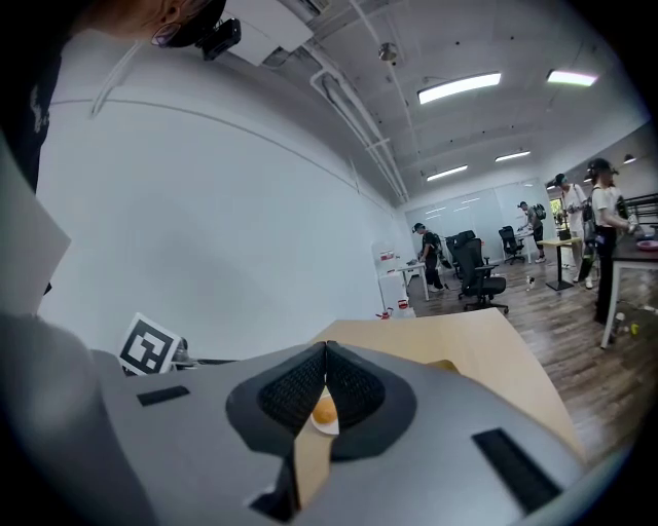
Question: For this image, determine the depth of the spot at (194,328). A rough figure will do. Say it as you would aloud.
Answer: Forty centimetres.

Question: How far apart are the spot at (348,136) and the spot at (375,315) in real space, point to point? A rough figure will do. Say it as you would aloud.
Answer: Two hundred eighty-nine centimetres.

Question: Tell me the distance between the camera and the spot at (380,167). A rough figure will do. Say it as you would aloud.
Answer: Two hundred thirty-seven centimetres.

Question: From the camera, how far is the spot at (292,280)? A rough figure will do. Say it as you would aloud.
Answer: Eighty-two centimetres.

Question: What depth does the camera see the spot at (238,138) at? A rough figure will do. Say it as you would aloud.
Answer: Sixty-five centimetres.

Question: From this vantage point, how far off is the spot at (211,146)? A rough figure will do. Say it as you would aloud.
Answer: Fifty-two centimetres.

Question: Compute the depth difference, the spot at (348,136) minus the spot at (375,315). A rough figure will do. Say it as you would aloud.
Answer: Fifty-eight centimetres.

